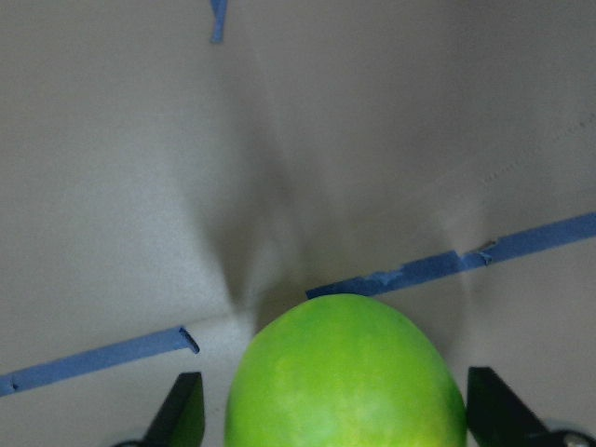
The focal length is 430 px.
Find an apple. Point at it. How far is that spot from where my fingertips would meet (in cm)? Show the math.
Where the fingertips would meet: at (331, 379), depth ~ 16.0 cm
Apple: at (342, 372), depth ~ 12.5 cm
Forward = object depth - fingertip depth = 12.5 - 16.0 = -3.5 cm
Right of the fingertips ~ 0.0 cm
Down from the fingertips ~ -1.4 cm
Distance = sqrt(forward**2 + right**2 + down**2) = sqrt((-3.5)**2 + 0.0**2 + (-1.4)**2) = 3.8 cm
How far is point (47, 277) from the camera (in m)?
0.17
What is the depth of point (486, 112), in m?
0.15
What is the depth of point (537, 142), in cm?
15.0
